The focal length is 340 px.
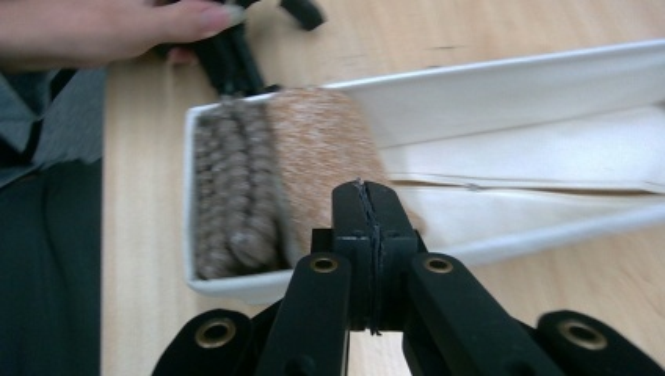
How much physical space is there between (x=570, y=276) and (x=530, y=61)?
169 millimetres

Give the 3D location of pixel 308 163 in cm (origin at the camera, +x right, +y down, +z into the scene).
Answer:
(-1.1, -1.3, 17.0)

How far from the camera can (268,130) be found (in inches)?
6.87

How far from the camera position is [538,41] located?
32.9 centimetres

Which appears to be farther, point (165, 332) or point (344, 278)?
point (165, 332)

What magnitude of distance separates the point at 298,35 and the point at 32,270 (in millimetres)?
323

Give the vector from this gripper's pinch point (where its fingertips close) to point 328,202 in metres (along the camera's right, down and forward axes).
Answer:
(-0.010, -0.001, 0.052)

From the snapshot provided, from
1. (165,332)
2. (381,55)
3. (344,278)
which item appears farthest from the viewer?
(381,55)

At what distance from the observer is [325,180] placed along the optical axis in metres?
0.169

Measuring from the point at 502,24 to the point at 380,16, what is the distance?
122mm

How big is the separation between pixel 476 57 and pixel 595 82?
0.356 ft

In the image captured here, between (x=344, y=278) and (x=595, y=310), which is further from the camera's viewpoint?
(x=595, y=310)

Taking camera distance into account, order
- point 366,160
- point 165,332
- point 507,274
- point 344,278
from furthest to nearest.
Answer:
point 507,274, point 165,332, point 366,160, point 344,278

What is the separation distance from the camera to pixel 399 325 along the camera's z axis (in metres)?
0.084

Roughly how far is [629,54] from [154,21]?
0.297 m

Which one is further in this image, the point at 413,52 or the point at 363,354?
the point at 413,52

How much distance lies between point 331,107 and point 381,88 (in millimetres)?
37

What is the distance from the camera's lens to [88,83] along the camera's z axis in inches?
37.37

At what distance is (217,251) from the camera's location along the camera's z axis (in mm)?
158

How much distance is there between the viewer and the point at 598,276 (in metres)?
0.261

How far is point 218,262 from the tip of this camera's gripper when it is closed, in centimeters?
8.0

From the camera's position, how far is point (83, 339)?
0.293 m

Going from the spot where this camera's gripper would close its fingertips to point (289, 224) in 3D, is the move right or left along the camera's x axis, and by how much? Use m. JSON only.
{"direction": "left", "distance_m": 0.029}

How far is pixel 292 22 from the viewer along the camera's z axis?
323mm

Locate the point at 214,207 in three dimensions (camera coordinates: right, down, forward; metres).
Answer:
(-0.057, 0.009, 0.165)

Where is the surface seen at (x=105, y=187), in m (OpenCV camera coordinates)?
(-0.179, -0.001, 0.268)

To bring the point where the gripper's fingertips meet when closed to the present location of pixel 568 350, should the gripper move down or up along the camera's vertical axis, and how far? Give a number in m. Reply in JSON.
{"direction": "down", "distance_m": 0.017}
